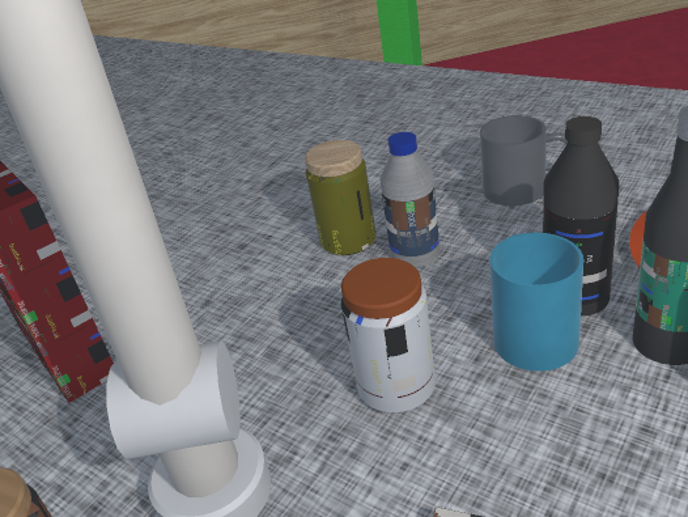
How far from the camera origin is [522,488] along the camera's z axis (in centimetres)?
55.7

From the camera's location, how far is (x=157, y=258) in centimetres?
44.7

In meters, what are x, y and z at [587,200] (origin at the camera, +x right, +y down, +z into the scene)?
(0.215, -0.051, 0.621)

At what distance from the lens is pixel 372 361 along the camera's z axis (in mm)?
597

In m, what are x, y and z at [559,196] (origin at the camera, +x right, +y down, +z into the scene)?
(0.193, -0.055, 0.632)

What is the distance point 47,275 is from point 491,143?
51.4 cm

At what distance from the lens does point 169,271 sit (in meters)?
0.462

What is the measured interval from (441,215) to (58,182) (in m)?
0.563

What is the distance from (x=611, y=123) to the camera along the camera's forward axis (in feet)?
3.294

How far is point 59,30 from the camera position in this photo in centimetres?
35.8

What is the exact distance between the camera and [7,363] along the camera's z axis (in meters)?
0.775

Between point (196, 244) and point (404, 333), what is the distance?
422mm

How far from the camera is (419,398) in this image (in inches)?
24.67

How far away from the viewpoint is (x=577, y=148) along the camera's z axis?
615 millimetres

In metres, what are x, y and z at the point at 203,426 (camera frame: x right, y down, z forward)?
(-0.099, 0.118, 0.495)

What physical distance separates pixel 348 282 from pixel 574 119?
0.813 ft
